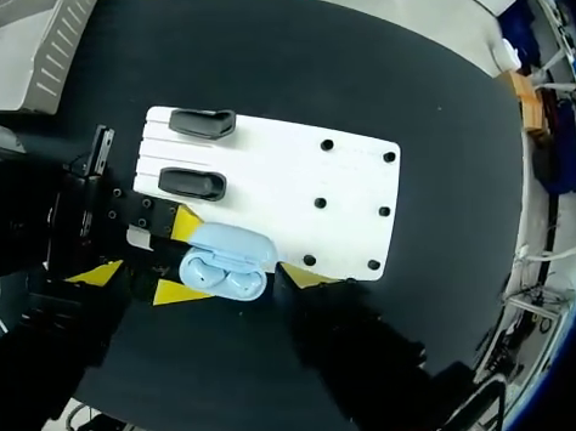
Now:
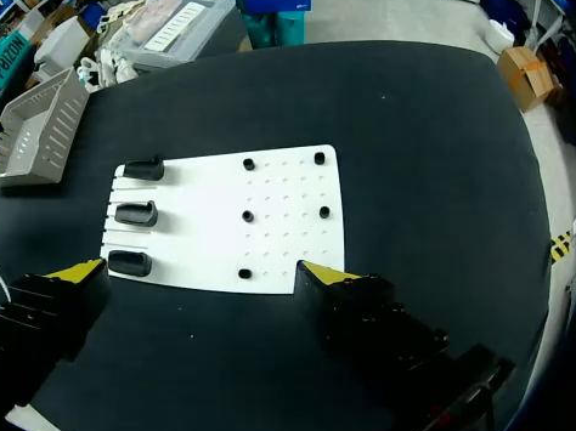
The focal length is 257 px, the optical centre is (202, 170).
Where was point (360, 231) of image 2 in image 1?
[402, 231]
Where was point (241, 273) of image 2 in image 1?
[305, 259]
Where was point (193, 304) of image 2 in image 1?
hidden
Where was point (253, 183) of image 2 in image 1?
[329, 167]
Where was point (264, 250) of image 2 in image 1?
[330, 239]
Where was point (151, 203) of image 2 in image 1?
[221, 178]
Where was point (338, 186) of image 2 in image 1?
[397, 187]
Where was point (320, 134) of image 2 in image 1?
[389, 128]
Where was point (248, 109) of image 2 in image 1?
[324, 75]
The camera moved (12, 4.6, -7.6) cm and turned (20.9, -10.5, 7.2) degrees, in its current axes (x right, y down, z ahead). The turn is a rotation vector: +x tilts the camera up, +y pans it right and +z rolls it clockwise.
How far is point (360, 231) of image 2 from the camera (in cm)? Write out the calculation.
In image 1: (402, 231)
Lens distortion: too large to triangulate
Depth by eye ≈ 22.2 cm
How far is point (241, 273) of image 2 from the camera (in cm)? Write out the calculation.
In image 1: (305, 259)
Lens distortion: too large to triangulate
Depth by eye ≈ 24.0 cm
